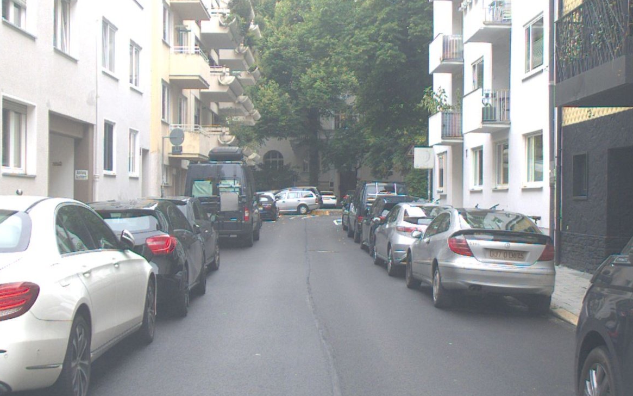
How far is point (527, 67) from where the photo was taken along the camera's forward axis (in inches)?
906

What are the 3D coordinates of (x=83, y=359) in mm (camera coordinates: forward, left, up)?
(6171, 1638, -1081)

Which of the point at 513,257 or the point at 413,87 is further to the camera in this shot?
the point at 413,87

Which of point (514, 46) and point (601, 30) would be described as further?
point (514, 46)

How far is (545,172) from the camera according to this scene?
21.0 meters

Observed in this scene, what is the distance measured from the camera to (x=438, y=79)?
36865 mm

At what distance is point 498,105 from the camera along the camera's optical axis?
87.5ft

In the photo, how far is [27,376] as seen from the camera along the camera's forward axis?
528 centimetres

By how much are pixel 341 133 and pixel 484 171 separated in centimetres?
4411

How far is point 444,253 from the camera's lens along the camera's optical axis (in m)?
12.8

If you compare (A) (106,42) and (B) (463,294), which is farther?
(A) (106,42)

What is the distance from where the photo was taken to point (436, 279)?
1333 cm

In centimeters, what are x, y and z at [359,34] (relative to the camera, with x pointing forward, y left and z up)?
(4144, -206, 736)

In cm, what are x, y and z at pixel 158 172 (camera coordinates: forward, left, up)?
(3158, 567, 88)

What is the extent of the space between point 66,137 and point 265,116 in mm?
47114

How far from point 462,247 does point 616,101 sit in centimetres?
402

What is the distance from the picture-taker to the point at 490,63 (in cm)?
2702

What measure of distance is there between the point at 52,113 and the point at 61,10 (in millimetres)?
2816

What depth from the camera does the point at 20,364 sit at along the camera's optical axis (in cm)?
521

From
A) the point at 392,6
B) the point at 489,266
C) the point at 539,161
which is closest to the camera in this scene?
the point at 489,266

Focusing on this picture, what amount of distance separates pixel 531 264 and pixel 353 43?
3002 centimetres

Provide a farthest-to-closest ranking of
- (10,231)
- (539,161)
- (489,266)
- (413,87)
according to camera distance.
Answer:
(413,87) → (539,161) → (489,266) → (10,231)

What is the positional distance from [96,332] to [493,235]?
7.52 metres
